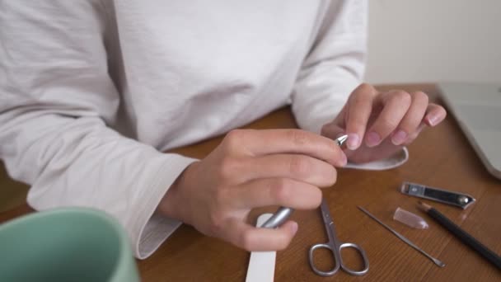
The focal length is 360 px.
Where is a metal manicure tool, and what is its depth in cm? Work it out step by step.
Pixel: (289, 211)
Edges: (269, 227), (346, 135)
Apparent size = sqrt((346 - 269)^2 + (227 - 135)^2) = 120 px
Actual size: about 9.0 cm
Distance = focal length * actual size / apparent size = 360 * 9.0 / 120 = 27.0 cm
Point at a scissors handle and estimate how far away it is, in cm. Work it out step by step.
Pixel: (339, 259)
Edges: (309, 256), (368, 261)
Apparent size = sqrt((368 - 309)^2 + (261 - 256)^2) = 59 px
Actual size: about 5.0 cm
Distance = focal length * actual size / apparent size = 360 * 5.0 / 59 = 30.5 cm
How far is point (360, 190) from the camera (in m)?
0.383
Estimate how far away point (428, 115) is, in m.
0.398
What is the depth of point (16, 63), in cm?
33.5
